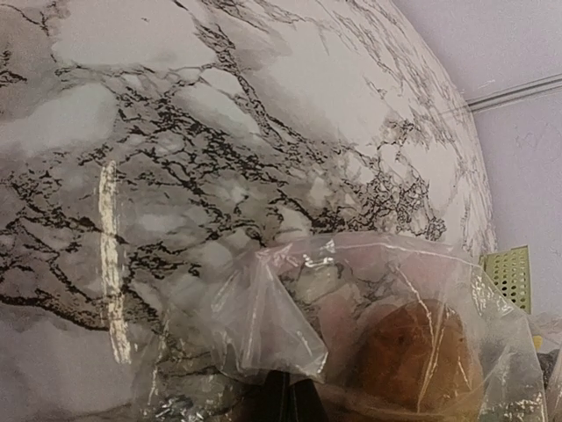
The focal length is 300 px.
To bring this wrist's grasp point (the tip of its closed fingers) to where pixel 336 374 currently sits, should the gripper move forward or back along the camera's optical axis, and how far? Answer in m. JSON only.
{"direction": "forward", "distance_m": 0.024}

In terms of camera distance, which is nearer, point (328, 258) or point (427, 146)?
point (328, 258)

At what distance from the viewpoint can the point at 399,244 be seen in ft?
0.58

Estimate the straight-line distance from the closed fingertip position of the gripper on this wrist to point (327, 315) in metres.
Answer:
0.03

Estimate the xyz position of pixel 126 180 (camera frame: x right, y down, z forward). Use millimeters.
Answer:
(-43, -10, 72)

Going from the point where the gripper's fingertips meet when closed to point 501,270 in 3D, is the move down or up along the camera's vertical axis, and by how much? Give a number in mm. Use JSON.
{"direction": "down", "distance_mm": 35}

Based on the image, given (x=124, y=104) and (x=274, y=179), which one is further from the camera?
(x=274, y=179)

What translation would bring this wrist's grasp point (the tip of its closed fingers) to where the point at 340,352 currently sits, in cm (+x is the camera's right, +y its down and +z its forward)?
(2.3, 0.7, 2.8)

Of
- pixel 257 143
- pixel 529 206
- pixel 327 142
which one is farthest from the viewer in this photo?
pixel 529 206

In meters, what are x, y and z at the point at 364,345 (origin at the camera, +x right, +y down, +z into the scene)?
(0.038, 0.062, 0.130)

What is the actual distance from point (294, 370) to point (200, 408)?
0.03m

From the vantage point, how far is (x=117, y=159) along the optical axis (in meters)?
0.07

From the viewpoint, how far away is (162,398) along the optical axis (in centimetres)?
6.7

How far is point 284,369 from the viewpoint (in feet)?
0.27

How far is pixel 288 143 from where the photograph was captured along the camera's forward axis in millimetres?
120

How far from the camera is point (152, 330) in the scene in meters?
0.07

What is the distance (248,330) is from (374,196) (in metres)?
0.11

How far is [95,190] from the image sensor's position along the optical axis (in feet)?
0.21

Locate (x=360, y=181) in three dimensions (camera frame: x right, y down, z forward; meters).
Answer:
(0.040, -0.019, 0.155)

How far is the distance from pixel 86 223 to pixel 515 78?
88.5cm

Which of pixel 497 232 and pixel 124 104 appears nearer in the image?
pixel 124 104

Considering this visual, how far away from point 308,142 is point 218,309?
3.19 inches

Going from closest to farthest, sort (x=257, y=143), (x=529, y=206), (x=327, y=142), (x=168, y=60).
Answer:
(x=168, y=60) → (x=257, y=143) → (x=327, y=142) → (x=529, y=206)

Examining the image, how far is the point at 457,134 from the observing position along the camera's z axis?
417 mm

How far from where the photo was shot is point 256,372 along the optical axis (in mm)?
87

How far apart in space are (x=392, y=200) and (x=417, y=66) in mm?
243

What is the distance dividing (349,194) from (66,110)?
125mm
